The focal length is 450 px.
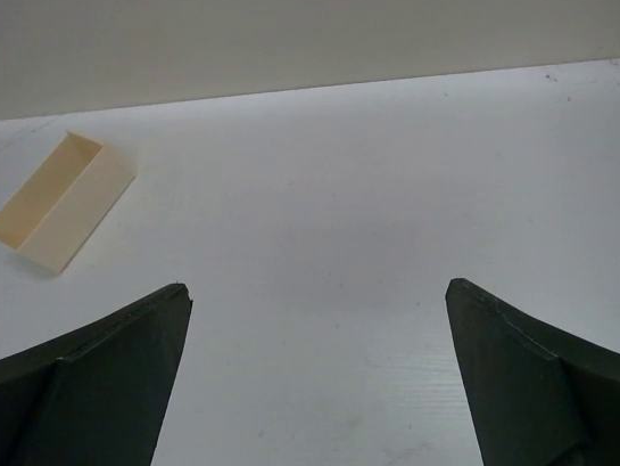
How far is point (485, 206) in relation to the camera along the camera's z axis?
492 millimetres

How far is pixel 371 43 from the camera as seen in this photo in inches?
22.17

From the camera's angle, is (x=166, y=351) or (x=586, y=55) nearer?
(x=166, y=351)

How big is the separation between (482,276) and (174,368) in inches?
15.27

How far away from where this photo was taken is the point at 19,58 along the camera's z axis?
646mm

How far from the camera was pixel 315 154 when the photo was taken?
582 mm

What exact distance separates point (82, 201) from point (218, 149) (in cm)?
18.4

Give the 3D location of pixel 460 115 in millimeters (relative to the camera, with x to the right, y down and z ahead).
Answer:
(189, -148, 556)

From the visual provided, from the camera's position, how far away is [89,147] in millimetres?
602

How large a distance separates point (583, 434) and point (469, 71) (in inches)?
23.53

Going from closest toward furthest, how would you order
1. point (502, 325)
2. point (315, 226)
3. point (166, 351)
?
point (502, 325) → point (166, 351) → point (315, 226)

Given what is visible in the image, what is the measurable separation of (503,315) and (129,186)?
2.015 ft

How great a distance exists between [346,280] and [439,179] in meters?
0.163

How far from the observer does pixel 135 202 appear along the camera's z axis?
619 mm

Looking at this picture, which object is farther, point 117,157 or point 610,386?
point 117,157

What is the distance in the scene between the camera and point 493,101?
55.3 centimetres

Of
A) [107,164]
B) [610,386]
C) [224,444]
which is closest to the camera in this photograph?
[610,386]

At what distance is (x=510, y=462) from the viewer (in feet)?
0.312

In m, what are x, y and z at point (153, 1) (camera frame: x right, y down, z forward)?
(-0.186, -0.275, 0.540)

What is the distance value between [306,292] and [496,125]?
0.306 meters

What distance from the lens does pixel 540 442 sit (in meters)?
0.080

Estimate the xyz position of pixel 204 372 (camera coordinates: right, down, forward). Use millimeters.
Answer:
(-112, 148, 485)

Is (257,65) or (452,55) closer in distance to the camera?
(452,55)
